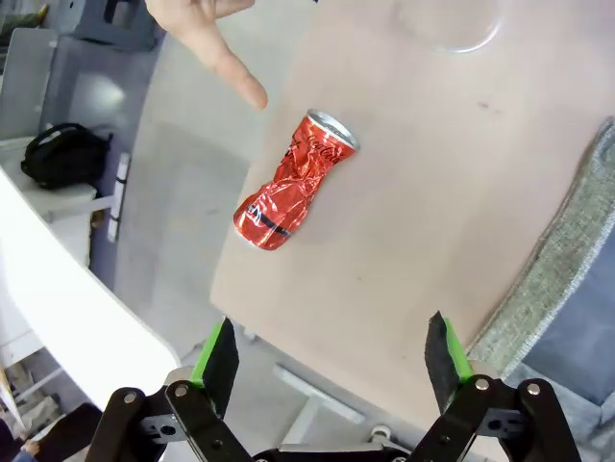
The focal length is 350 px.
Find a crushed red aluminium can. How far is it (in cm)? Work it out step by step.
Pixel: (272, 214)
Edge pixels: (249, 241), (338, 122)
Span in the image = √((338 - 249)² + (241 - 122)²) = 149 px
True span ≈ 13.1 cm
Distance = focal length · true span / span in the image = 350 · 13.1 / 149 = 30.8 cm
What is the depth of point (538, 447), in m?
0.066
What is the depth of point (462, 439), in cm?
7.3
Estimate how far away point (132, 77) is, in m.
1.364
